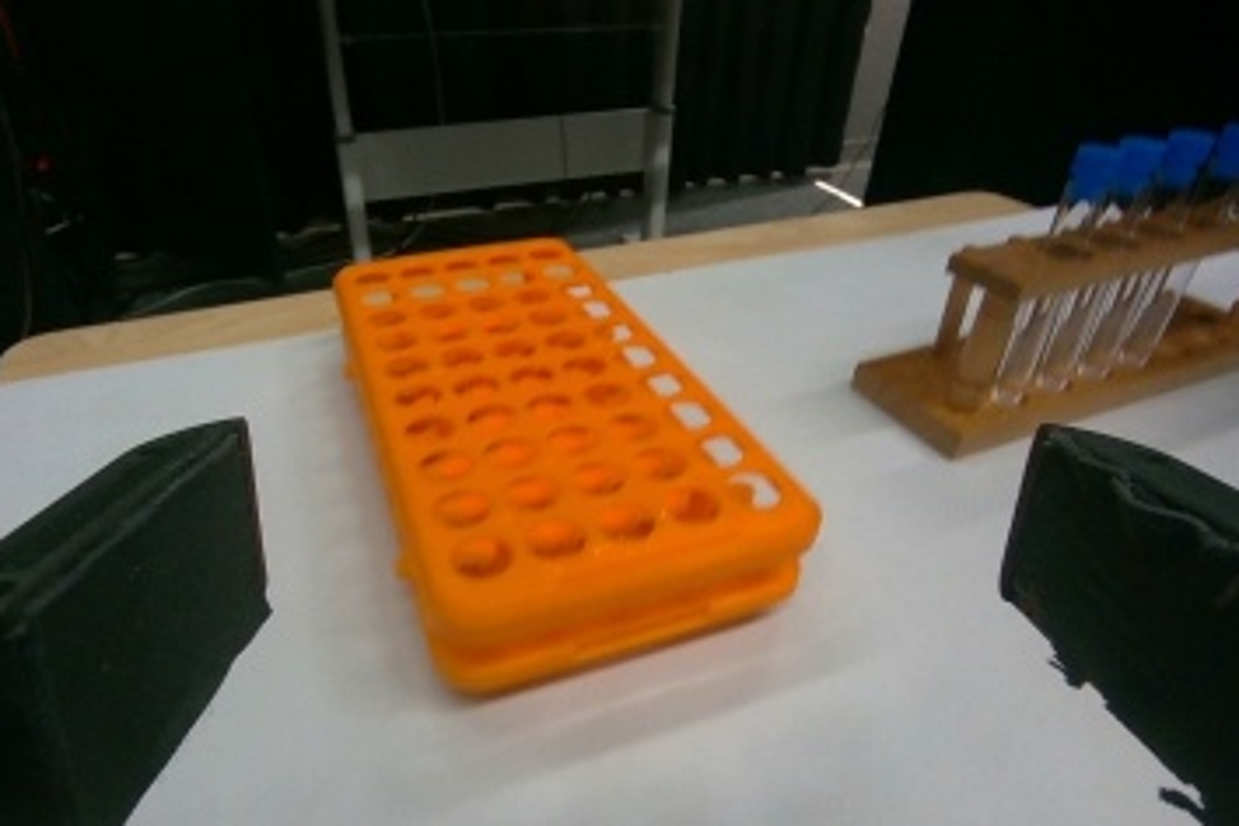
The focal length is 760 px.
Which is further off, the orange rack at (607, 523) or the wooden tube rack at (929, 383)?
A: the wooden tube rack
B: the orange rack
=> A
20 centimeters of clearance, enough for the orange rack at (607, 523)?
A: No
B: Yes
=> B
